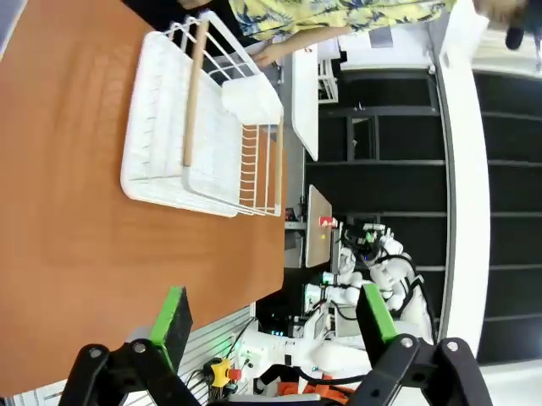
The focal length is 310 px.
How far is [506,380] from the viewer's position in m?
2.190

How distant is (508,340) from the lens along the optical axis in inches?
92.98

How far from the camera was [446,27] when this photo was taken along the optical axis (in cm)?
235.8

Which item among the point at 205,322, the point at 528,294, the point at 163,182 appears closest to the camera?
the point at 163,182

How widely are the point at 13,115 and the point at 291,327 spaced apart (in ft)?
5.668

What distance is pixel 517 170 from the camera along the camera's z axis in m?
2.502

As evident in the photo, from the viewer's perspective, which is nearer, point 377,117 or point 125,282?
point 125,282

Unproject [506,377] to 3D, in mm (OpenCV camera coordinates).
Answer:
(2559, 1846, 2222)

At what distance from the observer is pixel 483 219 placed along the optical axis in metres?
2.565

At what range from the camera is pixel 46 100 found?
289 mm

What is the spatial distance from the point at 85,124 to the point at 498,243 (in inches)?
133.97

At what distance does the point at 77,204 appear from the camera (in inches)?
13.81

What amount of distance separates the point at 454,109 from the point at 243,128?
287.8cm

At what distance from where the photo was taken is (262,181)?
40.75 inches

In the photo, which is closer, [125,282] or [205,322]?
[125,282]

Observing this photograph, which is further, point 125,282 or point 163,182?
point 163,182

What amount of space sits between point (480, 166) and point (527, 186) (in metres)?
0.637

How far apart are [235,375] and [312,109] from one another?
142.6 centimetres

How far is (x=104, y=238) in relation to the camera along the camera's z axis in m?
0.399

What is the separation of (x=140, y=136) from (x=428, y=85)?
3.474 meters

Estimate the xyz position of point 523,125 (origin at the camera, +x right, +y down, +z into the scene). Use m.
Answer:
(2.826, -0.917, 2.501)

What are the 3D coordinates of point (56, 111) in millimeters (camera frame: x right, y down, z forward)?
(-271, -122, 308)

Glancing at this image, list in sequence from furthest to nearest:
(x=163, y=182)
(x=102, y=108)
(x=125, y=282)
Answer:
(x=163, y=182) → (x=125, y=282) → (x=102, y=108)
